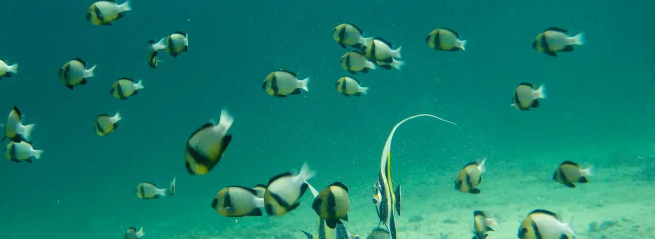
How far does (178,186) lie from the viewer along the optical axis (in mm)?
27697

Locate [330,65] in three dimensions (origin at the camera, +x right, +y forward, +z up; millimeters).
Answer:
(365, 43070, 6136)

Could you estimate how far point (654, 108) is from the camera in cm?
4070

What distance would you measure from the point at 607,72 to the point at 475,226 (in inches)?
2414

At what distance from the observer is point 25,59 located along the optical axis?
3196cm

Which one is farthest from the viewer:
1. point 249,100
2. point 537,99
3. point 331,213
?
point 249,100

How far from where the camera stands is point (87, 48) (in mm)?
34006

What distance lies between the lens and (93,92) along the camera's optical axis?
32.4 metres

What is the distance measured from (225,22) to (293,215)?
102 ft

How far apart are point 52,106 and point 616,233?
122 feet

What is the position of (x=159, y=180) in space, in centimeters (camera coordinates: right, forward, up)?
(-1288, 2920, -468)

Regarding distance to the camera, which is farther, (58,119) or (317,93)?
(317,93)

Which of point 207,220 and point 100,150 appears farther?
point 100,150

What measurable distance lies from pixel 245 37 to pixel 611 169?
33302 millimetres

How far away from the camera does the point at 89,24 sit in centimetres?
3201

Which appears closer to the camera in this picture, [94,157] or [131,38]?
[94,157]

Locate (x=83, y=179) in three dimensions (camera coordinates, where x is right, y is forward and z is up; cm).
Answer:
(-1816, 2839, -444)

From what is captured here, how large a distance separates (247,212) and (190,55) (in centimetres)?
3836

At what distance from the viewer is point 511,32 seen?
5442 centimetres

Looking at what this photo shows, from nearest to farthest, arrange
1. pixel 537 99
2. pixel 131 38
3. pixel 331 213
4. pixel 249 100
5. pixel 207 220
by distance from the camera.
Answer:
pixel 331 213
pixel 537 99
pixel 207 220
pixel 131 38
pixel 249 100

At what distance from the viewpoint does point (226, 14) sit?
40.1m

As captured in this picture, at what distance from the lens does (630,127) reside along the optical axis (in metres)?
41.6

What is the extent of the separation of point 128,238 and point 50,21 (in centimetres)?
3550
